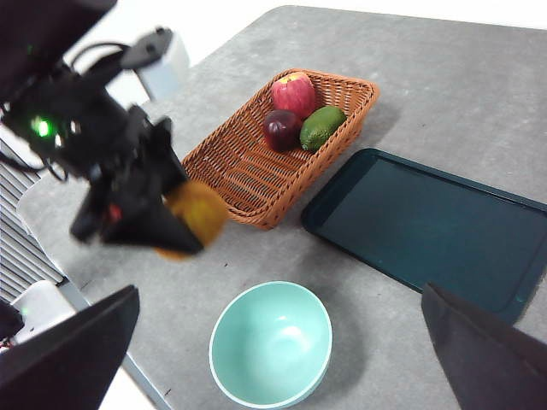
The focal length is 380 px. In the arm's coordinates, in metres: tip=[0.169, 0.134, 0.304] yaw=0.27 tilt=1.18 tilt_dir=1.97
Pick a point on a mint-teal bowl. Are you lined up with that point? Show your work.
Mint-teal bowl: pixel (270, 345)
Spot straight below the gripper: below the image
Gap right in the image ≈ -0.095 m
Gap up in the image ≈ 0.117 m
Image right, in the arm's axes = (cos(yaw), sin(yaw)) = (cos(0.27), sin(0.27)) = (0.964, 0.267)
Image up, in the arm's axes = (-sin(yaw), cos(yaw)) = (-0.267, 0.964)
Move = gap right × image right + gap up × image up = -0.095 × (0.964, 0.267) + 0.117 × (-0.267, 0.964) = (-0.123, 0.087) m
Goal = tip + move = (0.169, 0.134) + (-0.123, 0.087) = (0.046, 0.221) m
Distance to move = √((-0.123)² + 0.087²) = 0.151 m
Lined up (within 0.02 m)? 0.151 ≥ 0.02, so no
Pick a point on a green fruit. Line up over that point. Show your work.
Green fruit: pixel (321, 124)
Spot straight below the gripper: below the image
Gap right in the image ≈ -0.003 m
Gap up in the image ≈ 0.396 m
Image right, in the arm's axes = (cos(yaw), sin(yaw)) = (cos(0.27), sin(0.27)) = (0.964, 0.267)
Image up, in the arm's axes = (-sin(yaw), cos(yaw)) = (-0.267, 0.964)
Move = gap right × image right + gap up × image up = -0.003 × (0.964, 0.267) + 0.396 × (-0.267, 0.964) = (-0.109, 0.381) m
Goal = tip + move = (0.169, 0.134) + (-0.109, 0.381) = (0.060, 0.515) m
Distance to move = √((-0.109)² + 0.381²) = 0.396 m
Already lined up (within 0.02 m)? 0.396 ≥ 0.02, so no
